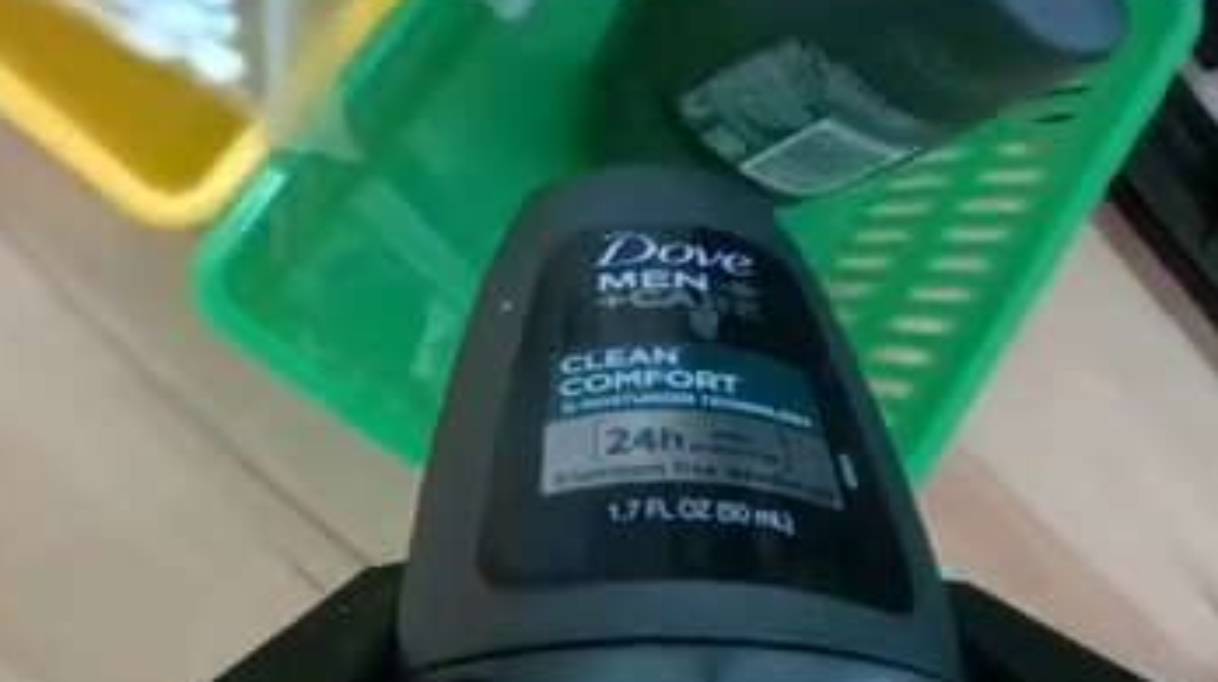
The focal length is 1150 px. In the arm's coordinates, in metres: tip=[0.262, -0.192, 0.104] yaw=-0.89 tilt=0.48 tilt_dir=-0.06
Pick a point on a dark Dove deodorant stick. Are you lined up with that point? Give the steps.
Dark Dove deodorant stick: pixel (663, 533)
Spot straight below the gripper: (660, 611)
Offset right in the image ≈ -0.011 m
Offset up in the image ≈ 0.010 m
Image right, in the arm's axes = (cos(yaw), sin(yaw)) = (cos(-0.89), sin(-0.89)) = (0.629, -0.777)
Image up, in the arm's axes = (-sin(yaw), cos(yaw)) = (0.777, 0.629)
Move = offset right * image right + offset up * image up = -0.011 * (0.629, -0.777) + 0.010 * (0.777, 0.629) = (0.001, 0.015) m
New position = tip + move = (0.262, -0.192) + (0.001, 0.015) = (0.263, -0.177) m
Distance to move = sqrt(0.001^2 + 0.015^2) = 0.015 m
Lined up (within 0.02 m)? 0.015 < 0.02, so yes
